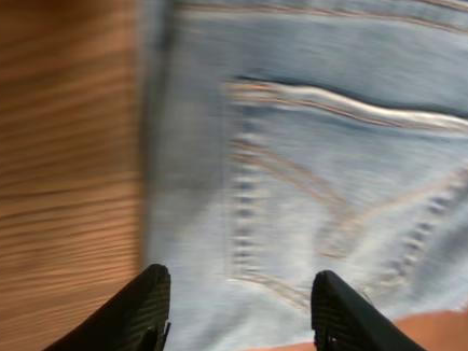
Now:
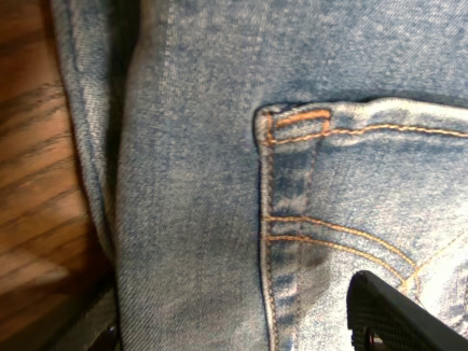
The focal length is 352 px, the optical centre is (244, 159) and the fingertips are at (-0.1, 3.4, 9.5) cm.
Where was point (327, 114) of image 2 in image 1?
[268, 88]
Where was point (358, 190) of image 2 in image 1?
[298, 141]
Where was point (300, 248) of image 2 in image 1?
[255, 168]
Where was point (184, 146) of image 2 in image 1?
[184, 92]
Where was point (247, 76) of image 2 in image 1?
[221, 61]
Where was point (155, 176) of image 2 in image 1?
[171, 104]
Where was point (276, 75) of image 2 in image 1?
[238, 63]
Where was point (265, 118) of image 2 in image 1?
[225, 84]
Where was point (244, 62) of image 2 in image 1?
[219, 54]
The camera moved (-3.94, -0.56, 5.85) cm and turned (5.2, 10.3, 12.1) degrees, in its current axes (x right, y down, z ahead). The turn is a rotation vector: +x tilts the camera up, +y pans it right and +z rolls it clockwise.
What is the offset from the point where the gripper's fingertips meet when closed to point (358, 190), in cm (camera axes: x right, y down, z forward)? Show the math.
Match in image 1: (298, 141)
Lens distortion: small
Corrected for the turn = (298, 141) rotated by (-5.2, -10.3, -12.1) degrees = (233, 169)
Disparity in x = 233 - 358 = -125 px
Pixels from centre = 233 - 244 = -11 px
Depth = (focal length * move right - pixels from centre * move ahead) / disparity = (352 * (-3.94) - (-11) * 5.85) / (-125) = (-1386.88 - (-64.35)) / (-125) = -1322.53 / (-125) = 10.6 cm
Right of the camera = (x - centre x) * depth / focal length = (358 - 244) * 10.6 / 352 = 3.4 cm
Down from the camera = (y - centre y) * depth / focal length = (190 - 159) * 10.6 / 352 = 0.9 cm
Offset = (right, down, depth) - fingertips = (3.4, 0.9, 10.6) - (-0.1, 3.4, 9.5) = (3.5, -2.5, 1.1) cm
Between the fingers? no
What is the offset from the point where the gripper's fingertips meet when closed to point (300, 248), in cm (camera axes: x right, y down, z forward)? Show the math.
Match in image 1: (255, 168)
Lens distortion: small
Corrected for the turn = (255, 168) rotated by (-5.2, -10.3, -12.1) degrees = (197, 204)
Disparity in x = 197 - 300 = -103 px
Pixels from centre = 197 - 244 = -47 px
Depth = (focal length * move right - pixels from centre * move ahead) / disparity = (352 * (-3.94) - (-47) * 5.85) / (-103) = (-1386.88 - (-274.95)) / (-103) = -1111.93 / (-103) = 10.8 cm
Right of the camera = (x - centre x) * depth / focal length = (300 - 244) * 10.8 / 352 = 1.7 cm
Down from the camera = (y - centre y) * depth / focal length = (248 - 159) * 10.8 / 352 = 2.7 cm
Offset = (right, down, depth) - fingertips = (1.7, 2.7, 10.8) - (-0.1, 3.4, 9.5) = (1.8, -0.7, 1.3) cm
Between the fingers? no
